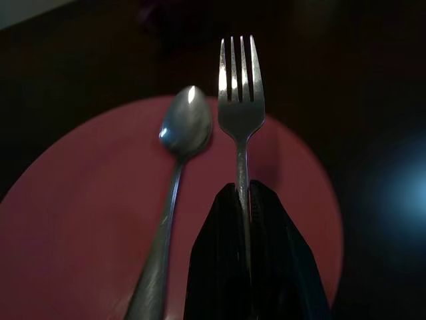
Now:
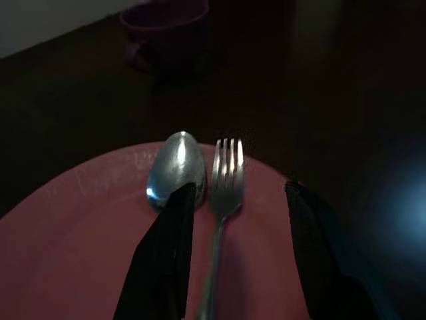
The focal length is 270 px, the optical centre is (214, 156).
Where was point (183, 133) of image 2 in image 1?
[193, 87]
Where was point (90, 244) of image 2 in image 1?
[118, 177]
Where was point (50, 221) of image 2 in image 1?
[85, 160]
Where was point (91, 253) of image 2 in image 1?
[120, 183]
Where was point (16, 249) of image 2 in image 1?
[61, 179]
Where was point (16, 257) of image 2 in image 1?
[62, 185]
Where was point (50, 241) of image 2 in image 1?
[86, 174]
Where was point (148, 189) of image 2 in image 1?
[165, 135]
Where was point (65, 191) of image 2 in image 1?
[95, 137]
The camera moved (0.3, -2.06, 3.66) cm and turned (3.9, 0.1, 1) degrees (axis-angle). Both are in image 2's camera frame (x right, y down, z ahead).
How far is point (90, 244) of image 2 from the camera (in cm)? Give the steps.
Same point in image 1: (118, 177)
Lens distortion: small
Without the rotation = (118, 177) rotated by (-3.9, -0.1, -1) degrees = (117, 197)
Shift in y = 197 − 244 = -47 px
Pixels from centre = 197 − 156 = 41 px
Depth = (focal length × move down − pixels from centre × move ahead) / shift = (270 × (-2.06) − 41 × 3.66) / (-47) = (-556.2 − 150.06) / (-47) = -706.26 / (-47) = 15.0 cm
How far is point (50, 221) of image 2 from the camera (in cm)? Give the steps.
Same point in image 1: (85, 160)
Lens distortion: small
Without the rotation = (85, 160) rotated by (-3.9, -0.1, -1) degrees = (84, 181)
Shift in y = 181 − 221 = -40 px
Pixels from centre = 181 − 156 = 25 px
Depth = (focal length × move down − pixels from centre × move ahead) / shift = (270 × (-2.06) − 25 × 3.66) / (-40) = (-556.2 − 91.5) / (-40) = -647.7 / (-40) = 16.2 cm
